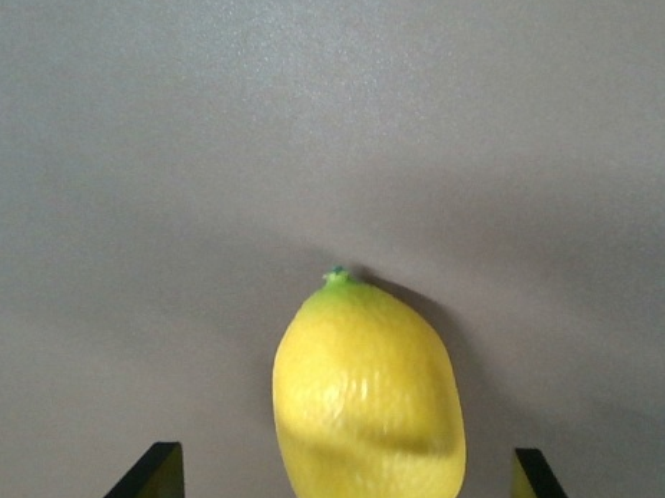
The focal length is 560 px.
Estimate how far from the lens the lemon @ (369, 408) is.
Answer: 158 mm
Estimate how far from the lens the spot at (308, 76) is.
Answer: 203 mm
Estimate how far from the lens the spot at (287, 98) is.
Answer: 207 mm
Estimate how far from the lens the spot at (460, 475) is.
Answer: 169 mm
Estimate how far from the lens the spot at (115, 260) is.
Answer: 236 mm
